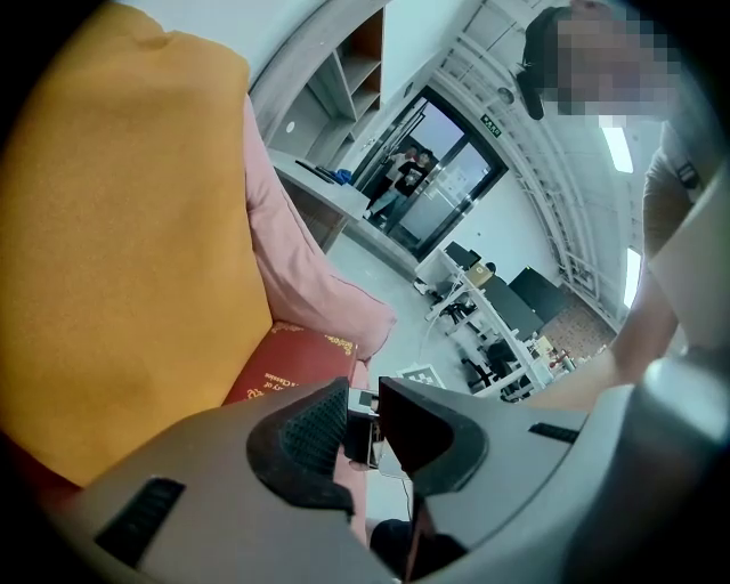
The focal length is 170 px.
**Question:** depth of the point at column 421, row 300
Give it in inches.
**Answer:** 102.7

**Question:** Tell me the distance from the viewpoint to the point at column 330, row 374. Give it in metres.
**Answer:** 0.312

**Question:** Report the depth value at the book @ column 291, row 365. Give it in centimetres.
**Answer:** 28.2

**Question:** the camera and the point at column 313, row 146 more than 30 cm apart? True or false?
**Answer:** true

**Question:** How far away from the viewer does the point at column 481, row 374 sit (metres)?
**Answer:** 1.808

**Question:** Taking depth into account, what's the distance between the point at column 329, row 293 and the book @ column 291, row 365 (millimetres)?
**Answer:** 149

